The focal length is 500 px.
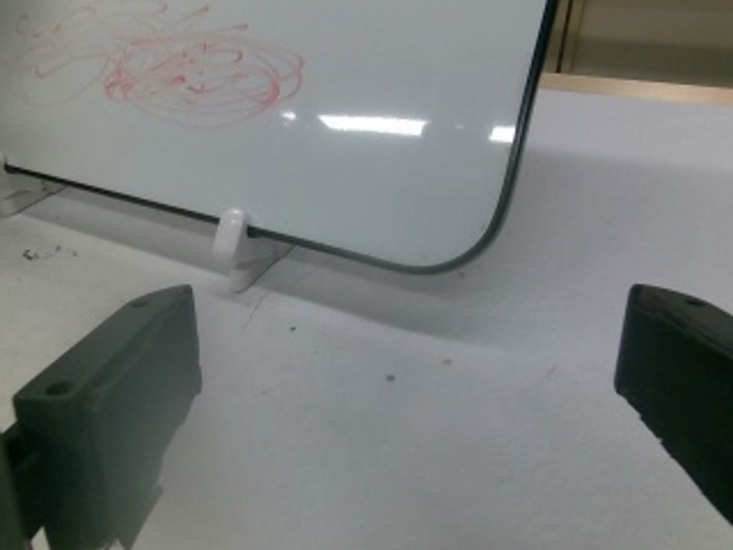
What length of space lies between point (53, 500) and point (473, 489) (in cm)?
11.5

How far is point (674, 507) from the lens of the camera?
13.8 cm

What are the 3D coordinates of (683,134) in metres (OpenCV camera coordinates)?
(0.196, -0.087, 0.307)

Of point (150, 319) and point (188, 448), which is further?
point (188, 448)

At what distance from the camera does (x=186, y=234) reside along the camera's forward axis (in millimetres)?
256

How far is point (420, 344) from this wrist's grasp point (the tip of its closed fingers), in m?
0.081

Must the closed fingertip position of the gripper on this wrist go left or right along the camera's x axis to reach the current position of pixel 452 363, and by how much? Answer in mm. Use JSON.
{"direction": "right", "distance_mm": 23}

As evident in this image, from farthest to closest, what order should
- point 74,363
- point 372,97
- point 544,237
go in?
1. point 544,237
2. point 372,97
3. point 74,363

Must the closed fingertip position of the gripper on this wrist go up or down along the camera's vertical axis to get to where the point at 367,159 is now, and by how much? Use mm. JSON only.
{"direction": "up", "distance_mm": 51}

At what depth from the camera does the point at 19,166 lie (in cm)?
26.7

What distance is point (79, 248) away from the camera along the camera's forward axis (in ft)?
0.830

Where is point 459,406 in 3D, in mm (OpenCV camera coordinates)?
(31, 44, 168)

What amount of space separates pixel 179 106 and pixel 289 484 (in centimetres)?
17.2

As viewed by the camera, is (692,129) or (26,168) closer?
(26,168)

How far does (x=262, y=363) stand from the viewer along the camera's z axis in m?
0.187

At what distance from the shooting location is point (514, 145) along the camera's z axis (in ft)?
0.563

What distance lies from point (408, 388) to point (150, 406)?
11.1cm

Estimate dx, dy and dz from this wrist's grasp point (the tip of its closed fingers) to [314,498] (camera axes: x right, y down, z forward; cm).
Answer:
(-2.3, 6.0, 3.4)

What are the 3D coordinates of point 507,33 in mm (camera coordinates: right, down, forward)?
(49, -85, 174)

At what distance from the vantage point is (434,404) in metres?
0.169

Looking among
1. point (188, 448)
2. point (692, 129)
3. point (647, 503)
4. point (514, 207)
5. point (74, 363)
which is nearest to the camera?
point (74, 363)

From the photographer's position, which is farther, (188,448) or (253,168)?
(253,168)

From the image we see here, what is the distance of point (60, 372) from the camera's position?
0.066 m

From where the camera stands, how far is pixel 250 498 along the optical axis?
0.485 ft

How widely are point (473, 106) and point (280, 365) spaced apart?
117 mm

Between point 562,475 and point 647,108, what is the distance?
0.287 metres

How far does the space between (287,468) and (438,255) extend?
0.088m
